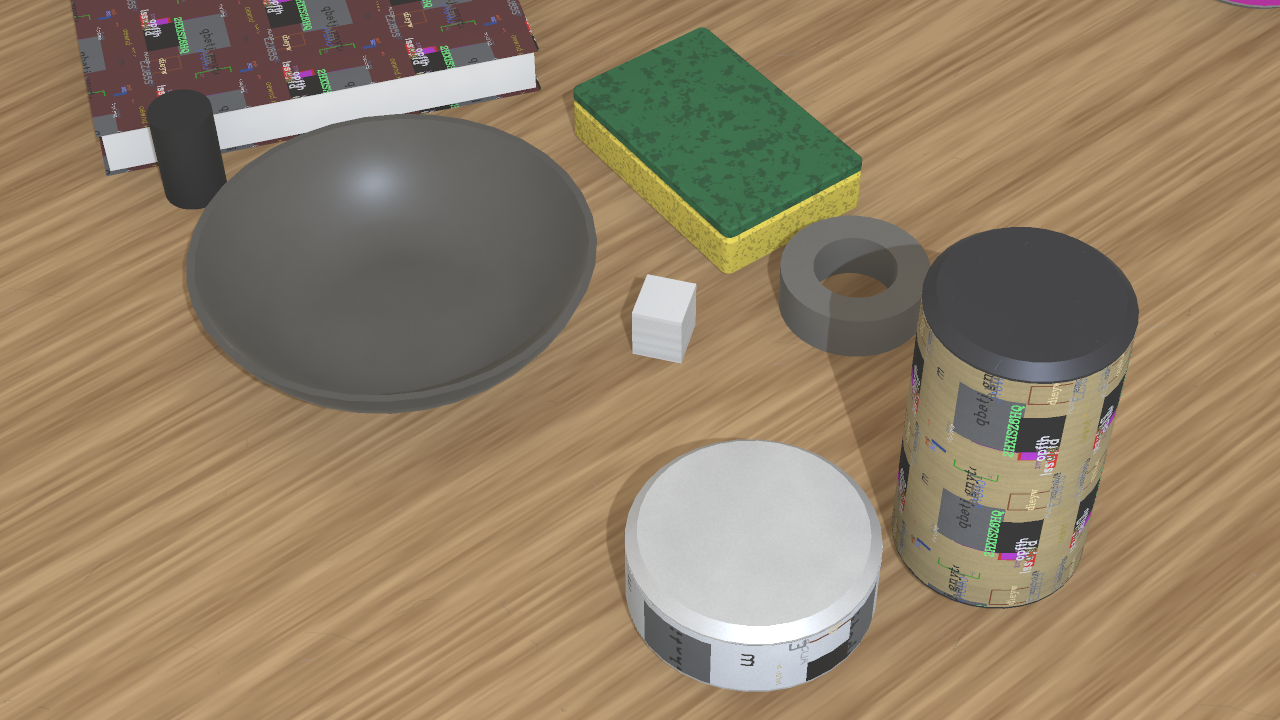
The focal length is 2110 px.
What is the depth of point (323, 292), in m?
0.810
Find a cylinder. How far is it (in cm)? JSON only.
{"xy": [186, 148], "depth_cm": 82.5}
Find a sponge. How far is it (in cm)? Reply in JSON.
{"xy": [716, 148], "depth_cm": 83.2}
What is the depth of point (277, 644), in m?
0.705
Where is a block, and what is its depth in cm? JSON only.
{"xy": [664, 318], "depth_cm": 77.5}
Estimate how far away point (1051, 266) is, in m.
0.651
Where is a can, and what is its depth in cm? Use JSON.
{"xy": [1010, 413], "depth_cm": 63.6}
